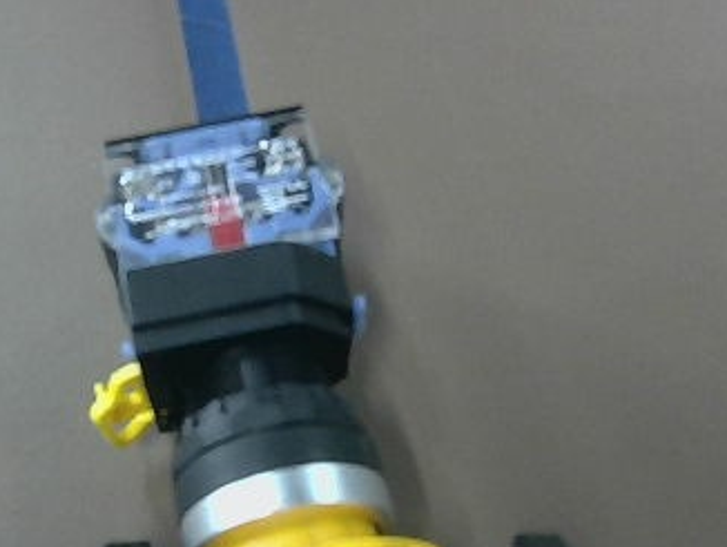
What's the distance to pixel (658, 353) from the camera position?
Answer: 179 millimeters
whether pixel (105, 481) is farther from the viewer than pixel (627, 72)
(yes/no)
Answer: no
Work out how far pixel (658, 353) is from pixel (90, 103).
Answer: 113 millimeters
